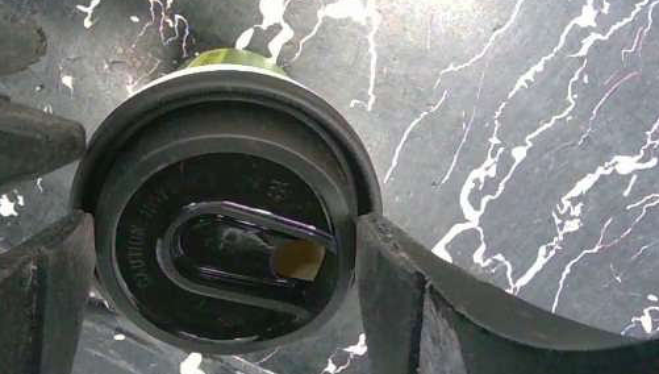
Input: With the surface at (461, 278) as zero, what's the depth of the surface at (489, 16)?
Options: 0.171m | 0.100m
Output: 0.171m
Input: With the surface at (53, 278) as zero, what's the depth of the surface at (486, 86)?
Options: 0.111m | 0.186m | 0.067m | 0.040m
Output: 0.186m
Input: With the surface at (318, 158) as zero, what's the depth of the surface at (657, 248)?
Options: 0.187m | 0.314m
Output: 0.187m
